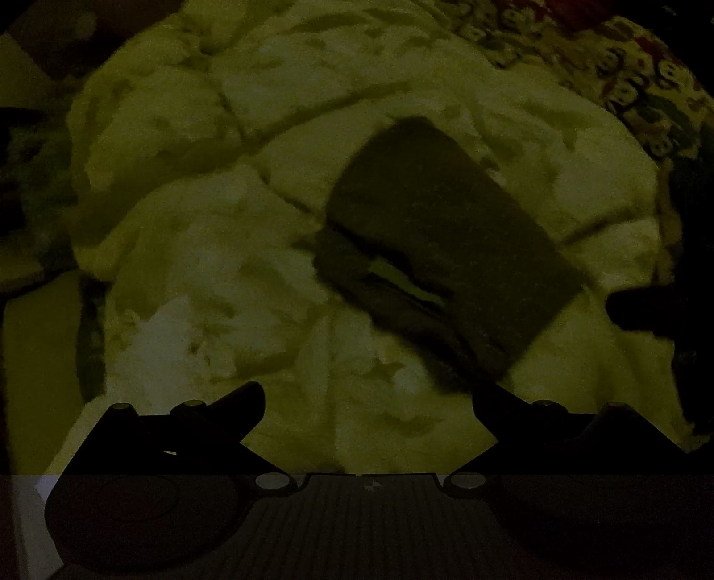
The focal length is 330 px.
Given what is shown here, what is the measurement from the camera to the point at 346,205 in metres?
0.282

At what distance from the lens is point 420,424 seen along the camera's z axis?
22.4 centimetres

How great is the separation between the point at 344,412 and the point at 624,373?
228 millimetres

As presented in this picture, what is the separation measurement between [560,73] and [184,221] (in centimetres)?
53.8

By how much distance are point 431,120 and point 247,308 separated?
0.875 feet

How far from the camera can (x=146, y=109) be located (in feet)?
1.042

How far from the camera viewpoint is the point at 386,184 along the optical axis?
279mm

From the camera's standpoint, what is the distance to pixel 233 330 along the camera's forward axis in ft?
0.980

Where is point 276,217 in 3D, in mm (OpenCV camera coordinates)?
(-89, -83, 303)

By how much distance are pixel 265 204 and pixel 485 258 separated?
0.687 ft

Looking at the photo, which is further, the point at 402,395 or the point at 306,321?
the point at 306,321

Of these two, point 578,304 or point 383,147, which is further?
point 383,147

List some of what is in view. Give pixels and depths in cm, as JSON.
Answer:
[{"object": "small dark dotted garment", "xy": [446, 250], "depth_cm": 24.5}, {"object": "pale quilt", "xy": [214, 250], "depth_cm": 31.8}]

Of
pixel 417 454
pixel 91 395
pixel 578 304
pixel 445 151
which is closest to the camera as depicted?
pixel 417 454

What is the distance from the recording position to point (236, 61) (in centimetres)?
35.6

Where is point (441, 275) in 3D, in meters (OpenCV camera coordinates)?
(0.051, -0.021, 0.235)

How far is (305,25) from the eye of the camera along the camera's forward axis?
35.8 centimetres

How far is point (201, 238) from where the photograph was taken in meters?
0.320
